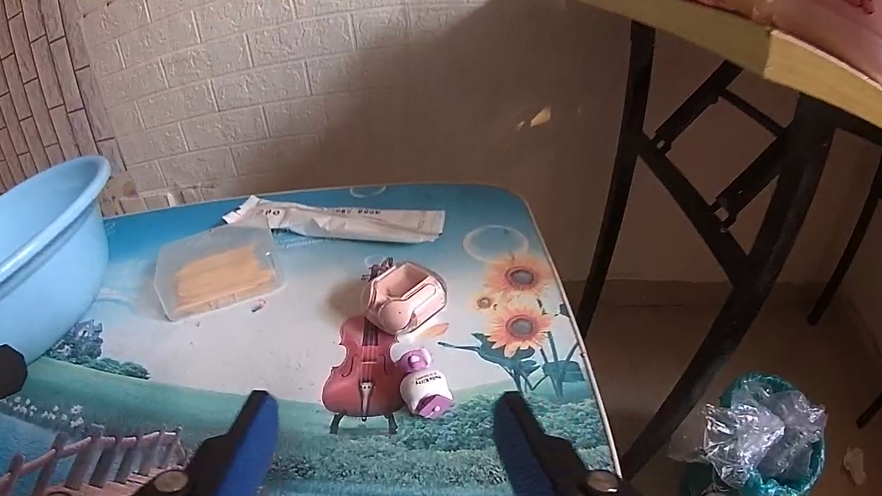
Viewed upside down, would the long white packet at <366, 224> look higher in the photo than the bottle at <423, 386>?
No
Cropping slivers off the image's lower edge, which object is lost sooner, the long white packet at <366, 224> or the bottle at <423, 386>?
The bottle
